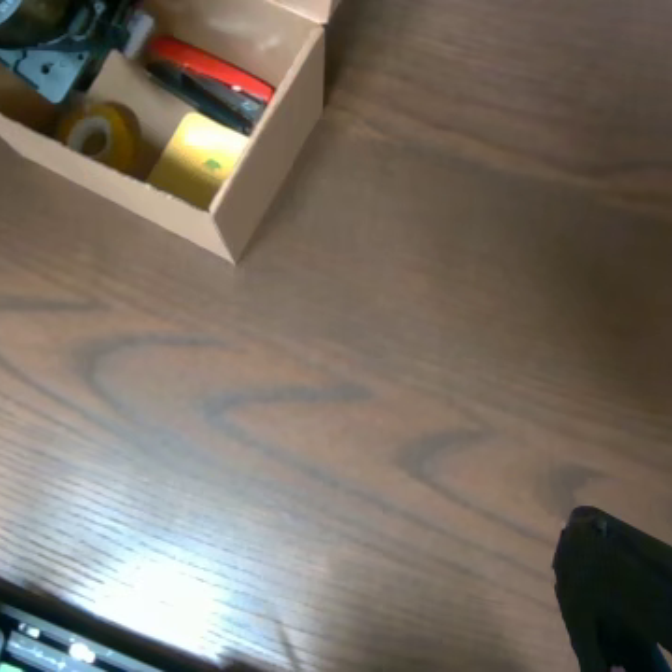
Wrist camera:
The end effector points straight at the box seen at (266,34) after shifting 0.1 in right and 3.3 in up.
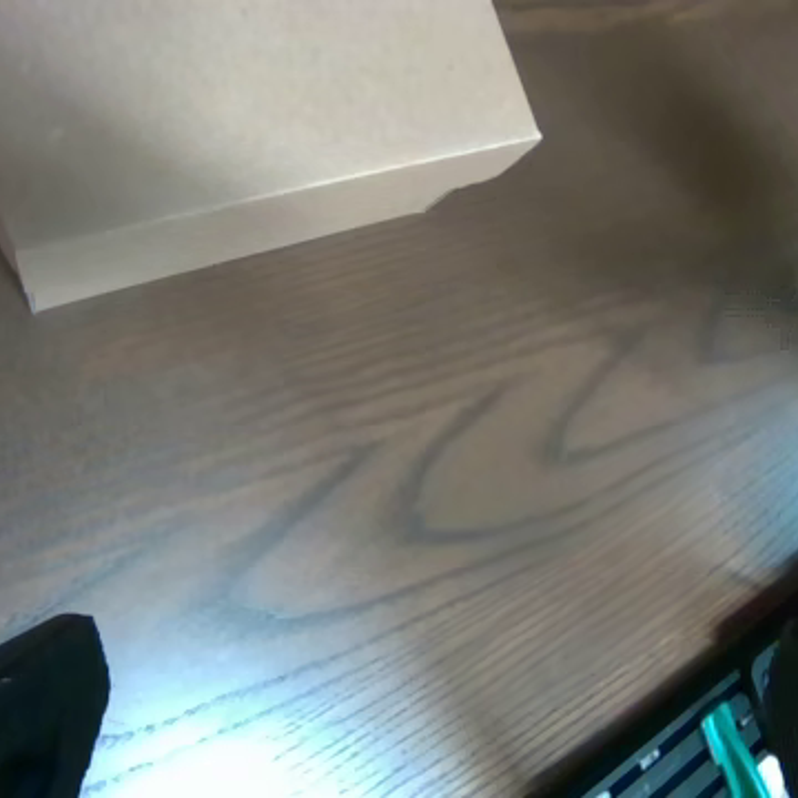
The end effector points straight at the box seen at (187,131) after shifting 3.0 in left and 1.9 in up.
